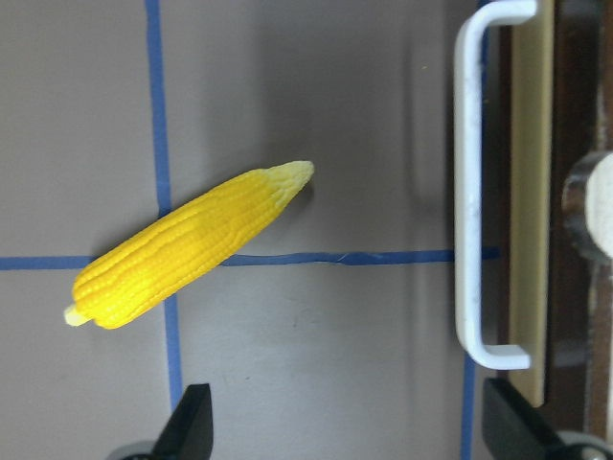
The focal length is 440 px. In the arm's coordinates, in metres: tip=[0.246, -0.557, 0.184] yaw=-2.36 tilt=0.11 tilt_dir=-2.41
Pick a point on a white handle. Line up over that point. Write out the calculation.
White handle: pixel (466, 304)
Where the gripper would land: (300, 276)
Error right in the image: about 0.071 m
Error up in the image: about 0.014 m, ignoring height (the point only appears below the landing spot because of the viewpoint)
Image right, in the arm's axes = (cos(yaw), sin(yaw)) = (cos(-2.36), sin(-2.36)) = (-0.710, -0.704)
Image up, in the arm's axes = (-sin(yaw), cos(yaw)) = (0.704, -0.710)
Move = error right * image right + error up * image up = 0.071 * (-0.710, -0.704) + 0.014 * (0.704, -0.710) = (-0.041, -0.060) m
Target = tip + move = (0.246, -0.557) + (-0.041, -0.060) = (0.205, -0.617) m
Length of the move = sqrt((-0.041)^2 + (-0.060)^2) = 0.073 m
Lined up already (within 0.02 m)? 0.073 >= 0.02, so no
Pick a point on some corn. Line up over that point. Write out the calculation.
Corn: pixel (124, 283)
Where the gripper would land: (300, 276)
Error right in the image: about -0.117 m
Error up in the image: about 0.013 m
Image right, in the arm's axes = (cos(yaw), sin(yaw)) = (cos(-2.36), sin(-2.36)) = (-0.710, -0.704)
Image up, in the arm's axes = (-sin(yaw), cos(yaw)) = (0.704, -0.710)
Move = error right * image right + error up * image up = -0.117 * (-0.710, -0.704) + 0.013 * (0.704, -0.710) = (0.092, 0.073) m
Target = tip + move = (0.246, -0.557) + (0.092, 0.073) = (0.338, -0.484) m
Length of the move = sqrt(0.092^2 + 0.073^2) = 0.117 m
Lined up already (within 0.02 m)? 0.117 >= 0.02, so no
